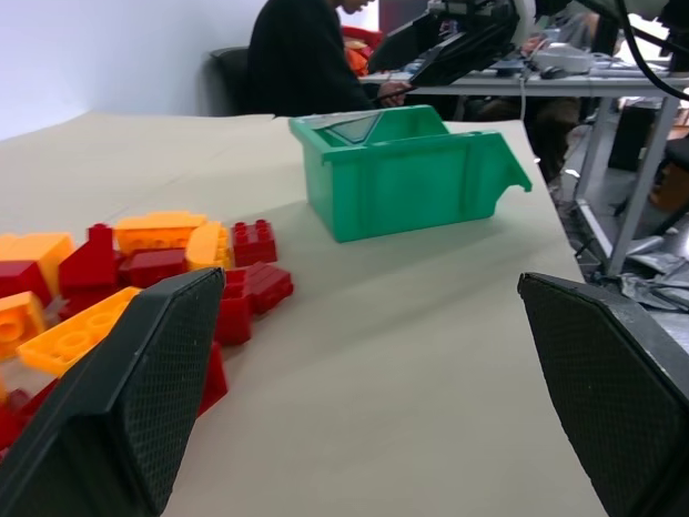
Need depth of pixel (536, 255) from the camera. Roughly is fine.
about 324 millimeters

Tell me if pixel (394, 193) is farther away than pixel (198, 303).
yes

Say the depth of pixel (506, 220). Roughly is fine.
about 380 millimeters

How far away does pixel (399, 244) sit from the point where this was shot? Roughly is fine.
about 344 millimeters

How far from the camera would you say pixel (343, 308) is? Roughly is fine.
about 266 millimeters

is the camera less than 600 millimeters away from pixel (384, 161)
yes

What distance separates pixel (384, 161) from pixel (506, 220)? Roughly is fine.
about 131 millimeters

